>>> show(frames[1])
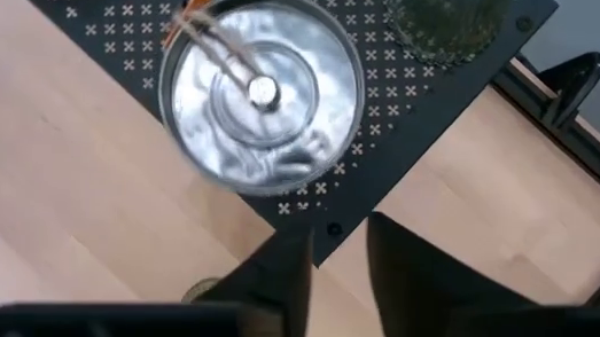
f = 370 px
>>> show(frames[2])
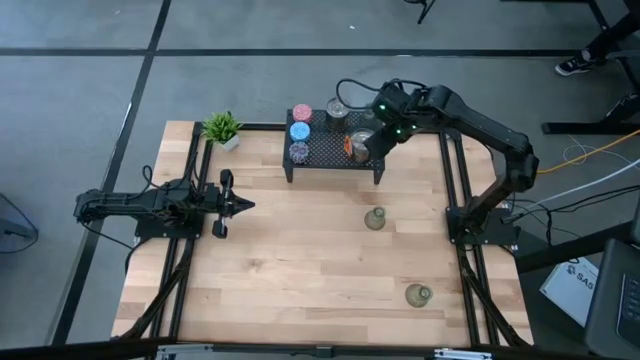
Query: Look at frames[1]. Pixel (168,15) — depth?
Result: 22.6 cm
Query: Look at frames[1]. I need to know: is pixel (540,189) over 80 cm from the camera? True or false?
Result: false
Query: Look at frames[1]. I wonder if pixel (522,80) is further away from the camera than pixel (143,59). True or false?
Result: true
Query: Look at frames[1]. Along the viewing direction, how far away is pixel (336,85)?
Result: 20.0 cm
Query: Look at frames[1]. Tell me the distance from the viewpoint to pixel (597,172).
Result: 34.3 cm
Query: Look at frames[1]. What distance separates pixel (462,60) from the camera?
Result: 21.8 cm
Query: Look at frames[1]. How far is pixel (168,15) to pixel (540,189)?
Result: 36.0 cm
